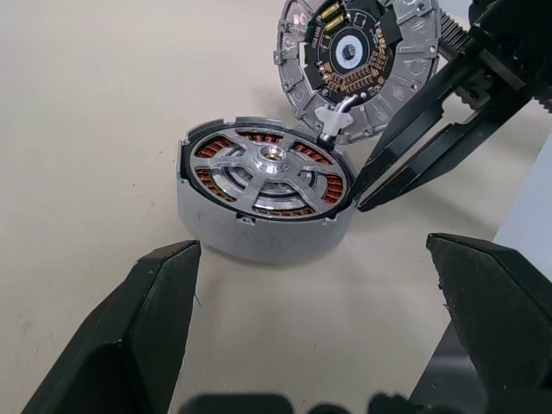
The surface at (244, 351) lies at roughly 5.2 inches from the camera.
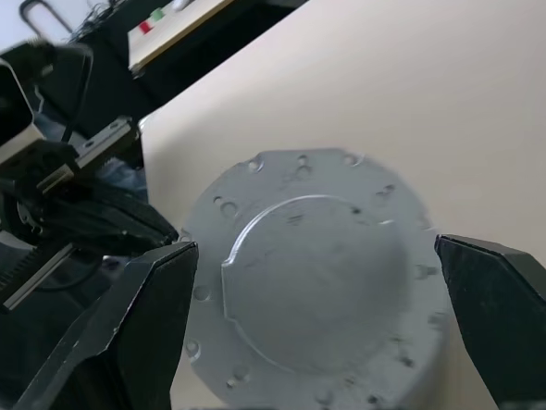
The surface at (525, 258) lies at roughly 2.9 inches from the camera.
